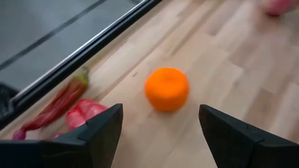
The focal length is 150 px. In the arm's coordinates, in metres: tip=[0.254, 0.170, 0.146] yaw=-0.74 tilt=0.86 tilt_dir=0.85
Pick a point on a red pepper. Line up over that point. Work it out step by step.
Red pepper: at (83, 112)
Where the gripper would land: (159, 144)
Gap right in the image: about -0.121 m
Gap up in the image: about 0.043 m
Image right, in the arm's axes = (cos(yaw), sin(yaw)) = (cos(-0.74), sin(-0.74)) = (0.738, -0.674)
Image up, in the arm's axes = (-sin(yaw), cos(yaw)) = (0.674, 0.738)
Move = gap right * image right + gap up * image up = -0.121 * (0.738, -0.674) + 0.043 * (0.674, 0.738) = (-0.060, 0.113) m
New position = tip + move = (0.254, 0.170) + (-0.060, 0.113) = (0.194, 0.283) m
Distance to move = sqrt((-0.060)^2 + 0.113^2) = 0.128 m
Lined up before moving (within 0.02 m)? 0.128 >= 0.02, so no
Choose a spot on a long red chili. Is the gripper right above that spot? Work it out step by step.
Long red chili: at (59, 103)
Where the gripper would land: (159, 144)
Gap right in the image: about -0.178 m
Gap up in the image: about 0.065 m
Image right, in the arm's axes = (cos(yaw), sin(yaw)) = (cos(-0.74), sin(-0.74)) = (0.738, -0.674)
Image up, in the arm's axes = (-sin(yaw), cos(yaw)) = (0.674, 0.738)
Move = gap right * image right + gap up * image up = -0.178 * (0.738, -0.674) + 0.065 * (0.674, 0.738) = (-0.088, 0.168) m
New position = tip + move = (0.254, 0.170) + (-0.088, 0.168) = (0.166, 0.338) m
Distance to move = sqrt((-0.088)^2 + 0.168^2) = 0.190 m
Lined up (within 0.02 m)? 0.190 >= 0.02, so no
